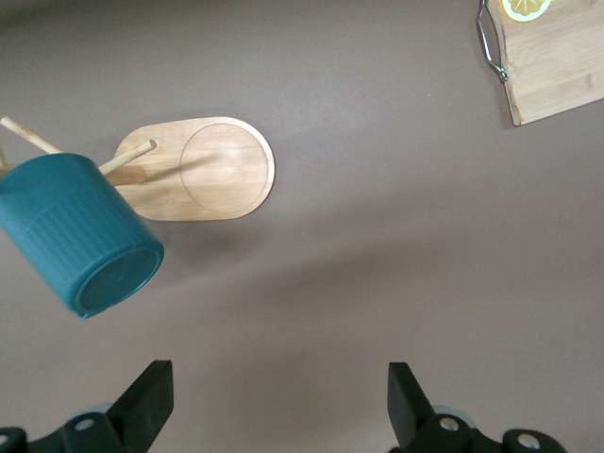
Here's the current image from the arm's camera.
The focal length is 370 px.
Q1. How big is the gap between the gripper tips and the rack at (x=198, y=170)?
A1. roughly 378 mm

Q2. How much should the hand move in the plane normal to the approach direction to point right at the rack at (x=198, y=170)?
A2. left: 133 mm, up: 114 mm

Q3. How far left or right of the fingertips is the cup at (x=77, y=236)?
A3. left: 140 mm

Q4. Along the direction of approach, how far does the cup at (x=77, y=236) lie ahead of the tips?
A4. roughly 81 mm

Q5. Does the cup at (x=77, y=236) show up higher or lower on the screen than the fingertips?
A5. higher

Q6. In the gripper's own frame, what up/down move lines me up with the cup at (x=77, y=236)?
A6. up: 51 mm

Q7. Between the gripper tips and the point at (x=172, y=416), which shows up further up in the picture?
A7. the gripper tips

